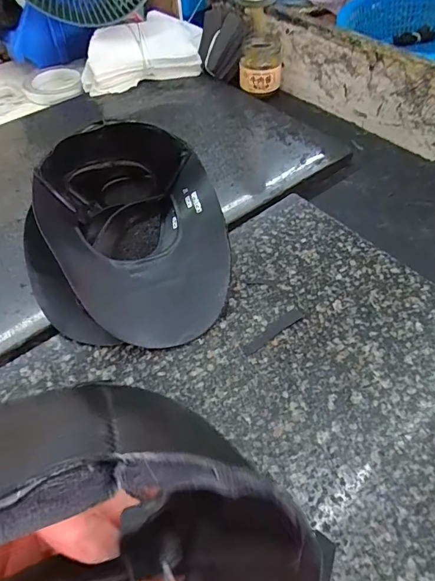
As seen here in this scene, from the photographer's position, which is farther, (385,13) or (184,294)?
(385,13)

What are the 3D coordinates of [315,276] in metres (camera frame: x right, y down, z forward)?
(0.088, -0.013, 0.371)

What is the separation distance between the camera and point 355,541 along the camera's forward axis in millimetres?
239

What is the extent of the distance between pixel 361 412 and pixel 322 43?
0.490 metres

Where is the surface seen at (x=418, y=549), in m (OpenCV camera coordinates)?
(0.115, 0.148, 0.235)

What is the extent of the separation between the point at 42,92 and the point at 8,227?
0.356 metres

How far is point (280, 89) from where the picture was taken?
0.624 m

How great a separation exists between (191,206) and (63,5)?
456mm

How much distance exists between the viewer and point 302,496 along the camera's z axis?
0.838 ft

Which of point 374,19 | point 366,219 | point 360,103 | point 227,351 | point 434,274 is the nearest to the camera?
point 227,351

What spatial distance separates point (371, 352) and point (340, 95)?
40.3cm

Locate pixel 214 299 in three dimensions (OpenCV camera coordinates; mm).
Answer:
(-3, 8, 349)

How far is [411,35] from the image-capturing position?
1445 millimetres

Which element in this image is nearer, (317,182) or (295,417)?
(295,417)

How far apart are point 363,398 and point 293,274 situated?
0.413 ft

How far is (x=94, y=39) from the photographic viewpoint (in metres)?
0.611

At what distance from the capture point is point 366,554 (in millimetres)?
235

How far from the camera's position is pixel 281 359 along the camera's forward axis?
31.8cm

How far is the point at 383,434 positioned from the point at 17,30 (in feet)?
2.610

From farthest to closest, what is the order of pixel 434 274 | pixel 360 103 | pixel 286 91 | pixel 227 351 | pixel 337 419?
pixel 286 91 → pixel 360 103 → pixel 434 274 → pixel 227 351 → pixel 337 419

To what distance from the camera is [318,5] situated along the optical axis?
149.0 centimetres

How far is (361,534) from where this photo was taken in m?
0.241

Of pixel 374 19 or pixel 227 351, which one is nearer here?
pixel 227 351
